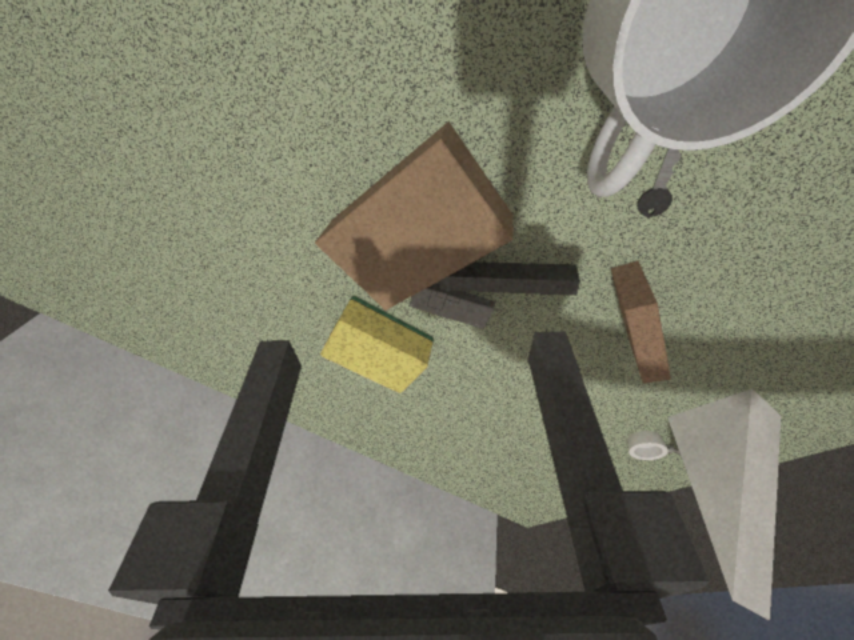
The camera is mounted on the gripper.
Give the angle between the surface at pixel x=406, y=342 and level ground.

90 deg

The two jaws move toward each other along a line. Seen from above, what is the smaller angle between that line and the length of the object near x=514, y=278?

2 deg

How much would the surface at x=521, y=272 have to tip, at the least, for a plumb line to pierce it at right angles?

89 deg

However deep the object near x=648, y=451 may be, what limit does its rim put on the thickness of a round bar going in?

2.9 centimetres

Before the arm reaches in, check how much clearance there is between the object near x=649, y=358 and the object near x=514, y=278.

2.5 centimetres

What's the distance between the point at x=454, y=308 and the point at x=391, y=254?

8.5 centimetres

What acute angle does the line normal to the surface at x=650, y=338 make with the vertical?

0 deg

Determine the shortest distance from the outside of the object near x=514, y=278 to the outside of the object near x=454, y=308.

1.1 centimetres

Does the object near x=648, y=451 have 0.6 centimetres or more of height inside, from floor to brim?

yep

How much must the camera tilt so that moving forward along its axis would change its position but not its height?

46 deg

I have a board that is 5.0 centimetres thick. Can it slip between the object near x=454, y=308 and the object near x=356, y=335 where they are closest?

nope

